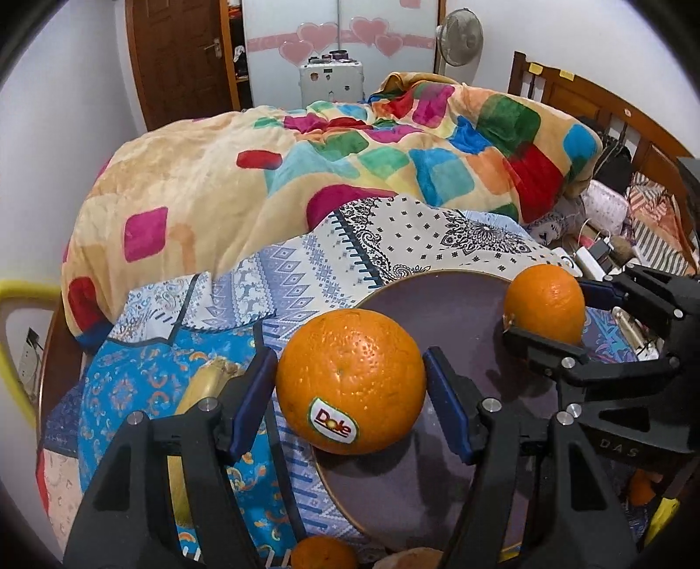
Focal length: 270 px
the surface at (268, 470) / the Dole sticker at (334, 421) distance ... 8 centimetres
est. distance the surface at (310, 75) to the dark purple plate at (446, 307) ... 155 centimetres
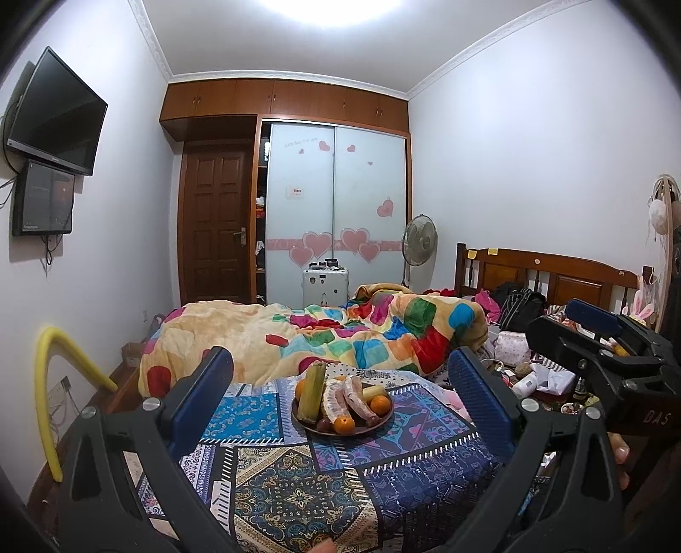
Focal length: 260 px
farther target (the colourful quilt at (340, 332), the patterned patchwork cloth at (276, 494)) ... The colourful quilt
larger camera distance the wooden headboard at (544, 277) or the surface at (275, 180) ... The surface at (275, 180)
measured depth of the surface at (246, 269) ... 277 centimetres
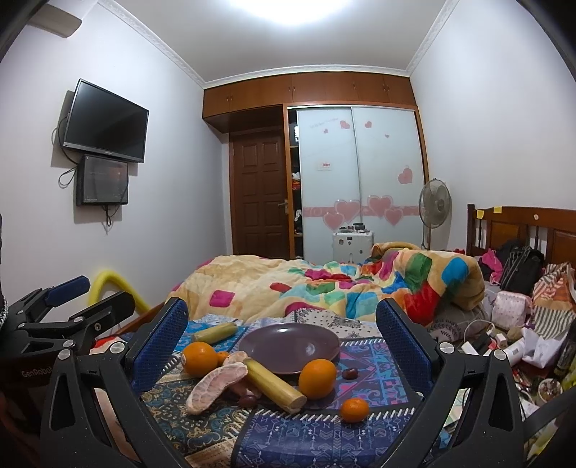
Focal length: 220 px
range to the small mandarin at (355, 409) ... 20 centimetres
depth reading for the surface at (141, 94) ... 126 centimetres
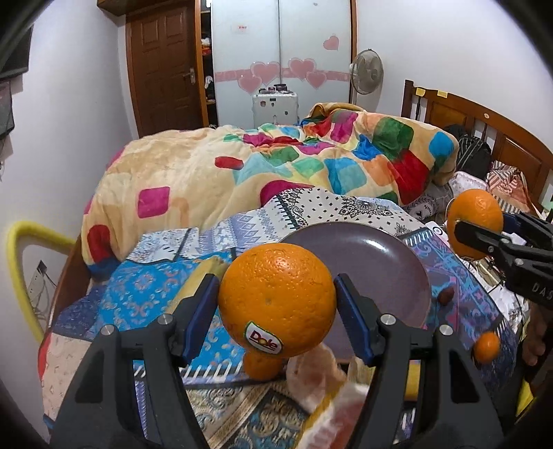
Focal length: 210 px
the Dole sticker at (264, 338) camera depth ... 9 centimetres
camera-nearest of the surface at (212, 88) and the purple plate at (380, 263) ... The purple plate at (380, 263)
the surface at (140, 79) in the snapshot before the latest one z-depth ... 120 centimetres
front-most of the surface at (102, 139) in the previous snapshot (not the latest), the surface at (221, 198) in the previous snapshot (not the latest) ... The surface at (102, 139) in the previous snapshot (not the latest)
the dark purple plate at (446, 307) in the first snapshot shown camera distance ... 19 centimetres
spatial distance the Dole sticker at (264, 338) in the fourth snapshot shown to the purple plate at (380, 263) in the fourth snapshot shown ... 21 centimetres
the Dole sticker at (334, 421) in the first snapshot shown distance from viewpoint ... 9 centimetres
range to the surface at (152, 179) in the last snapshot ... 50 centimetres
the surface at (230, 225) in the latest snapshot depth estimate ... 42 centimetres
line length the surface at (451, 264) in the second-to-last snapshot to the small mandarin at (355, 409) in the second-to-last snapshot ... 61 centimetres
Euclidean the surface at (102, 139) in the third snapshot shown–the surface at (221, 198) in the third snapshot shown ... 211 centimetres
